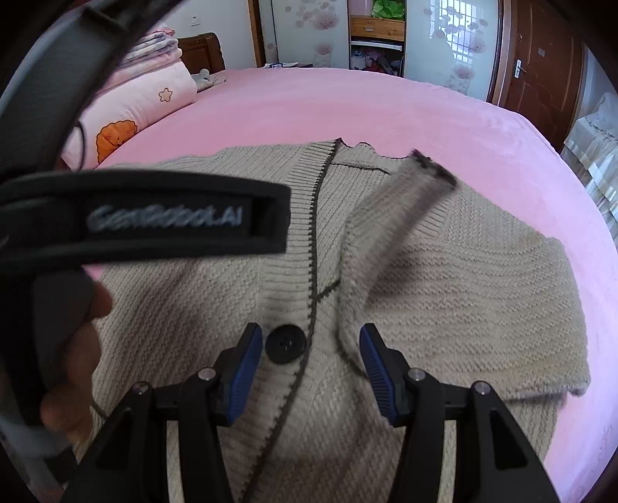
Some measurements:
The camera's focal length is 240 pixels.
Comparing the spot at (x=394, y=332) with the spot at (x=392, y=432), the nearer to the camera is the spot at (x=392, y=432).
From the camera's viewpoint, the closer of the spot at (x=459, y=201) and the spot at (x=304, y=157) is the spot at (x=459, y=201).
Between the spot at (x=321, y=234) and the spot at (x=460, y=380), the one closer to the camera is the spot at (x=460, y=380).
The spot at (x=276, y=71) appears at a camera distance of 39.0 inches.
The direct distance between the spot at (x=321, y=234) and the spot at (x=459, y=201) works out to 6.9 inches.
